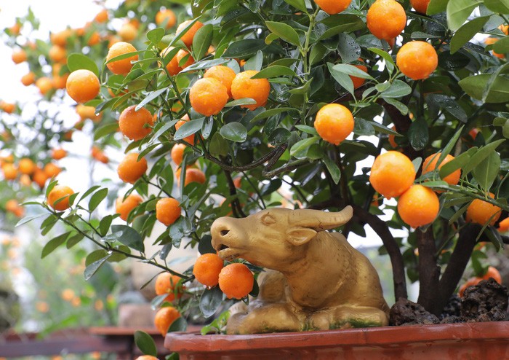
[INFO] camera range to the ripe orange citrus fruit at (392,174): 0.770 m.
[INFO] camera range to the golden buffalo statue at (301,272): 0.878 m.
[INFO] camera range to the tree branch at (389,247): 1.023 m.
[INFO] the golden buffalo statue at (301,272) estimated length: 0.192 m.
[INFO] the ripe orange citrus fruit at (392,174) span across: 0.039 m.
